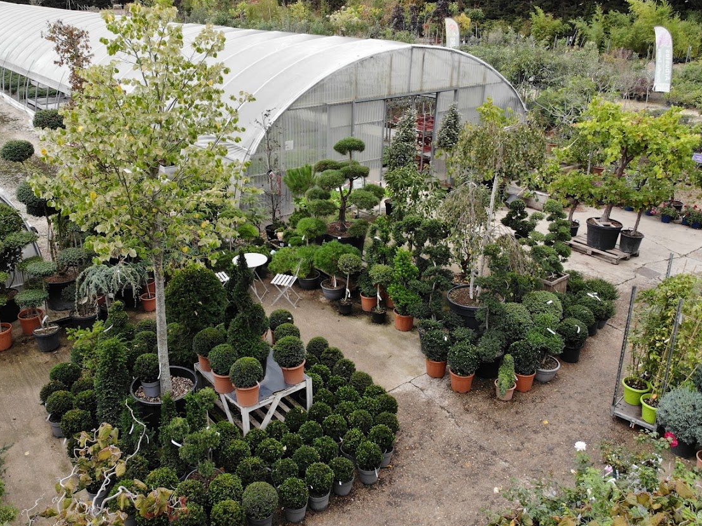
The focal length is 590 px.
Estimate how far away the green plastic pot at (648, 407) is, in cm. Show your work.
Endpoints: (651, 393), (648, 423)
True size ≈ 37.0 cm
Apparent size = √((651 - 648)² + (423 - 393)²) = 30 px
Depth = focal length · true size / apparent size = 590 · 37.0 / 30 = 727.7 cm
